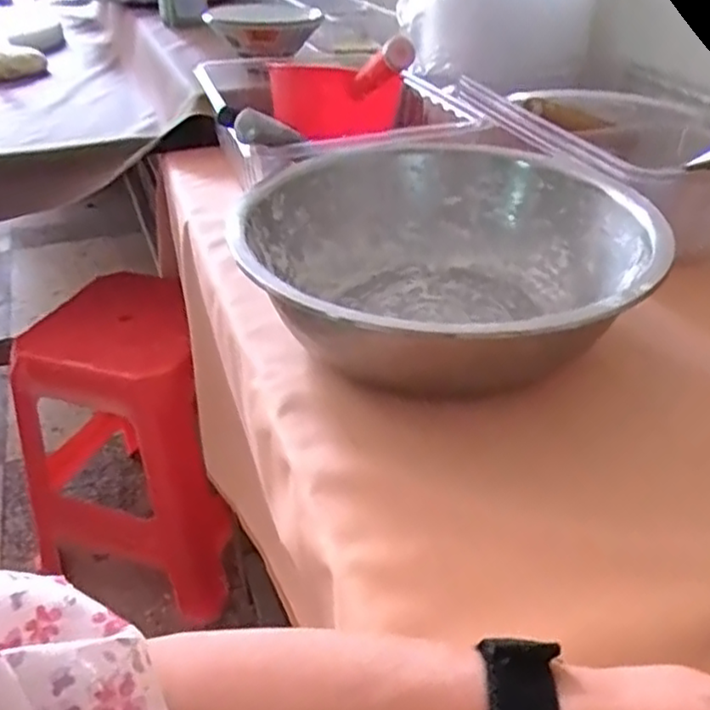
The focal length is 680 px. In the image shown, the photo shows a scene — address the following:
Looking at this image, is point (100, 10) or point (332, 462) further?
point (100, 10)

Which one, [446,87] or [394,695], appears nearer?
[394,695]

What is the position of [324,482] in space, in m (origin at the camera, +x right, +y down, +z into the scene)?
(-0.020, 0.084, 0.447)

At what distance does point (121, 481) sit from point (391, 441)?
1.125m

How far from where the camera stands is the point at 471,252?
0.701 meters

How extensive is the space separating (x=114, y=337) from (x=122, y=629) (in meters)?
0.951

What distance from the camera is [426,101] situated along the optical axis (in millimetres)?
878

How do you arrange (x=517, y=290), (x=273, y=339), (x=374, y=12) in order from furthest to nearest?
(x=374, y=12) → (x=517, y=290) → (x=273, y=339)

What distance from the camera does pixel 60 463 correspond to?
4.243ft

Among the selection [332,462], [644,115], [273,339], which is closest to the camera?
[332,462]

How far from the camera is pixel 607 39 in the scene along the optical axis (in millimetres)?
930

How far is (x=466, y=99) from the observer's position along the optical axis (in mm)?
919

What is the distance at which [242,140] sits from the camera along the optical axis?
647mm

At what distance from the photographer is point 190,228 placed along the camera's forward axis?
800 millimetres

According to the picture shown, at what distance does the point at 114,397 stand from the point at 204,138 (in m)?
0.413

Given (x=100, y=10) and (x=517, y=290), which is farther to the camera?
(x=100, y=10)

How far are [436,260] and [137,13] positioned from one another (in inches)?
43.56

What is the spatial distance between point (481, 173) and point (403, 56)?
15.8cm

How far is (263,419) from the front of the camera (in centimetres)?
52.9

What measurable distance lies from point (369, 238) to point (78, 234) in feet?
6.061

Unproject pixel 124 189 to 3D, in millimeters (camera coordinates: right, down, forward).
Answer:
(-743, -532, 2191)

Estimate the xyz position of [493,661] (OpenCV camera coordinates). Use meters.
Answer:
(0.044, 0.097, 0.216)

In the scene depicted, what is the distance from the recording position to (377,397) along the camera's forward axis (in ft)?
1.688
